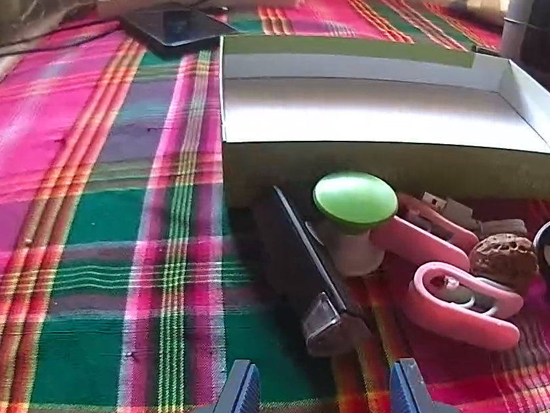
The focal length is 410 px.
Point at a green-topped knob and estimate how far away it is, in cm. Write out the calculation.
Position in the image: (360, 202)
Endpoints: (315, 202), (397, 202)
Size in pixels = 397 - 315 = 82 px
Actual size ~ 3.3 cm
Distance = focal length * actual size / size in pixels = 410 * 3.3 / 82 = 16.5 cm
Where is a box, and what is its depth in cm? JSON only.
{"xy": [427, 117], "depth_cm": 27.0}
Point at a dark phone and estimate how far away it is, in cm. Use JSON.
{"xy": [177, 29], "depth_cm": 32.5}
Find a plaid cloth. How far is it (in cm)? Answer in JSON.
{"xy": [65, 286], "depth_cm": 14.9}
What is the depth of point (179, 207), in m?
0.19
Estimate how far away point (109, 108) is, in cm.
24.0
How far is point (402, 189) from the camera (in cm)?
19.9
